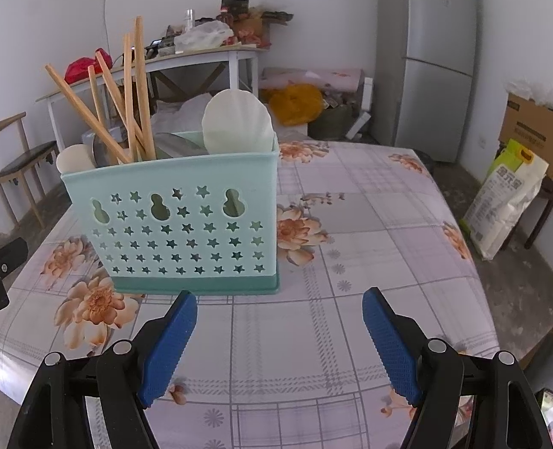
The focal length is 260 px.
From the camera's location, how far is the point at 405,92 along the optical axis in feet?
4.557

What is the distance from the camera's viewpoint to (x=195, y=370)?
7.04 inches

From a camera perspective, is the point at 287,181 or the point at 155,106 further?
the point at 155,106

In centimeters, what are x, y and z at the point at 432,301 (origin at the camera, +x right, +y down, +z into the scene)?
(15.9, 7.8, 22.6)

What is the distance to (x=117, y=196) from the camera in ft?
0.567

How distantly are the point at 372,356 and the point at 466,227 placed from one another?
1139mm

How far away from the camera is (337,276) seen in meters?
0.261

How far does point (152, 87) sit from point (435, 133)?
2242 mm

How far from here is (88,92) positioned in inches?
63.37

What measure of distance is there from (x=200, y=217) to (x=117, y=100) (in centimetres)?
14.0

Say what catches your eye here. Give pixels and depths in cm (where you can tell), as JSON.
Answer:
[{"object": "box", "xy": [546, 139]}, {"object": "fridge", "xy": [428, 53], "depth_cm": 119.5}, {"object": "metal utensil", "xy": [175, 144], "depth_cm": 21.1}, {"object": "holder", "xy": [188, 220], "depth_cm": 19.1}, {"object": "table", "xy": [380, 246], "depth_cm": 29.7}, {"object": "sack", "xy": [504, 198], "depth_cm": 76.9}]

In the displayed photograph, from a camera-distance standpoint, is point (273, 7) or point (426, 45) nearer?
point (426, 45)

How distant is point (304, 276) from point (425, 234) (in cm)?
18.2

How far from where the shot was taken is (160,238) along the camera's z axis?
0.201 metres

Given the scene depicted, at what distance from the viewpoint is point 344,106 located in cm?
174.2

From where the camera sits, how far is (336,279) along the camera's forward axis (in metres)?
0.258

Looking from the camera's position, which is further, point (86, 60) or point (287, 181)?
point (86, 60)

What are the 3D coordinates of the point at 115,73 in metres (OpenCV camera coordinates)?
(-0.701, -0.656, 0.836)
